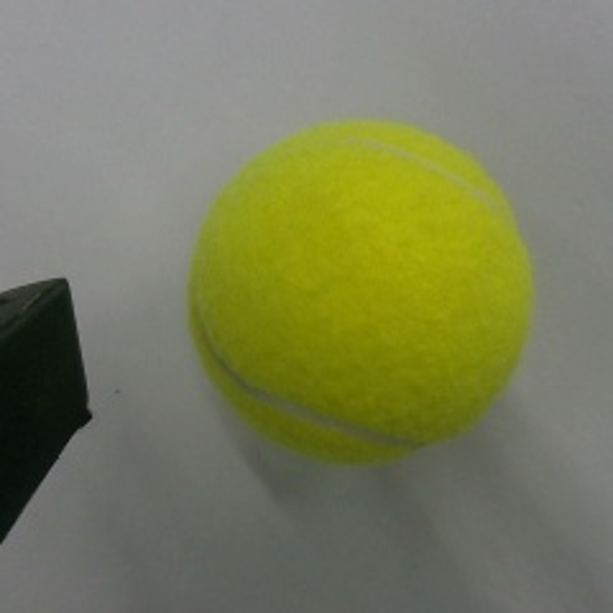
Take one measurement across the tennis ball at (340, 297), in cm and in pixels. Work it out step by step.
Actual span: about 5.9 cm
Opposite edges: (201, 352), (515, 230)
Span in the image = sqrt((515 - 201)^2 + (352 - 230)^2) = 337 px
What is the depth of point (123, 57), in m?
0.162
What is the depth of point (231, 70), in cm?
16.1
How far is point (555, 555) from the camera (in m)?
0.136
